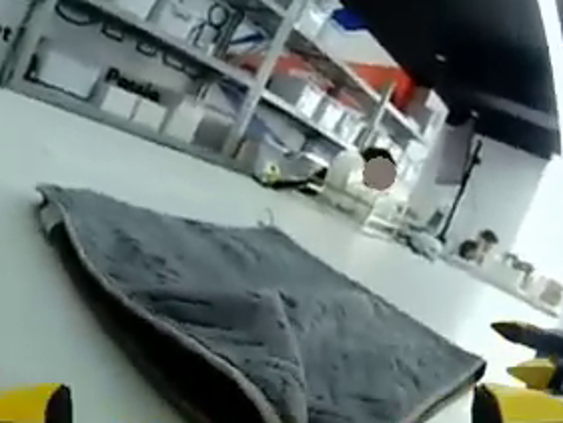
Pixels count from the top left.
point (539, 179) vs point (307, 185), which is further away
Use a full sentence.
As for point (539, 179) and point (307, 185), the farther away is point (539, 179).
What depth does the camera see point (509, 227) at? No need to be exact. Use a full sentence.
Point (509, 227) sits 5.7 m from the camera.
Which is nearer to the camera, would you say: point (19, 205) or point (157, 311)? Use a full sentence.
Comparing point (19, 205) and point (157, 311), the smaller distance from the camera belongs to point (157, 311).
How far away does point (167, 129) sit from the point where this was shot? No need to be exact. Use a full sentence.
Relative to the camera, point (167, 129) sits at a depth of 2.8 m.
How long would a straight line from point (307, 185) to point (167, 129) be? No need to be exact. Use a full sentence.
The vector from point (307, 185) to point (167, 129) has a length of 1.5 m.
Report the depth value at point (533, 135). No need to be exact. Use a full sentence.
Looking through the camera, point (533, 135) is about 5.4 m away.
